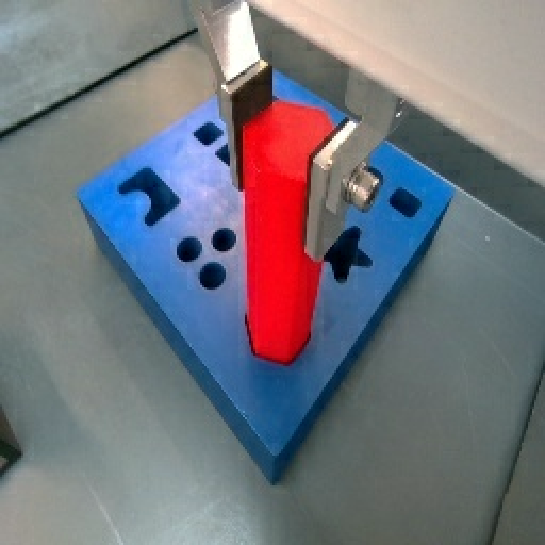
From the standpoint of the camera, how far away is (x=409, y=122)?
377 mm

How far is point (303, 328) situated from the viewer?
0.603ft

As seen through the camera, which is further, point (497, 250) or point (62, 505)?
point (497, 250)

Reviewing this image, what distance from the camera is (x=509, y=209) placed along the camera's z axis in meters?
0.338

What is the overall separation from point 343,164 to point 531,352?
259 millimetres

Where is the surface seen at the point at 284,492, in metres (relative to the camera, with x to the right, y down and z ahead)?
(0.012, 0.108, 0.215)

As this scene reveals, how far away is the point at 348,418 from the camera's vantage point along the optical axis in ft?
0.785

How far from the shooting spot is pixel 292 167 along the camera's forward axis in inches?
4.67

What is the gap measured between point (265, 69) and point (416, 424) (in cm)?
20.9

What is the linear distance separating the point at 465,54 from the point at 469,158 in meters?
0.336

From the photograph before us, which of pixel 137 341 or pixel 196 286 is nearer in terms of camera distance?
pixel 196 286

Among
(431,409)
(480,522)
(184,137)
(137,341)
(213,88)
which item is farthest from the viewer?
(213,88)

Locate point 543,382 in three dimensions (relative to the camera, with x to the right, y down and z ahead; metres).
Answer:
(0.212, 0.063, 0.252)

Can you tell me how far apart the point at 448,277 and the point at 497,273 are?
0.049 m

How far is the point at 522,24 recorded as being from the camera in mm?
61

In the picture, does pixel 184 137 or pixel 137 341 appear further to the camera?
pixel 184 137

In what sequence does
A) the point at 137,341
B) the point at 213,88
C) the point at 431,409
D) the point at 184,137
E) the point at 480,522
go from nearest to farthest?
the point at 480,522 < the point at 431,409 < the point at 137,341 < the point at 184,137 < the point at 213,88

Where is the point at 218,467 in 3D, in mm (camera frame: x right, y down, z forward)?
(-32, 98, 222)

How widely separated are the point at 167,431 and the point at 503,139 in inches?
8.99

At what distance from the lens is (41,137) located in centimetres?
39.1

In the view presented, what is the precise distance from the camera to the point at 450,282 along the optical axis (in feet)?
0.982

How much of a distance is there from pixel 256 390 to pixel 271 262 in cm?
7.7

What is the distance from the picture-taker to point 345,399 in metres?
0.246
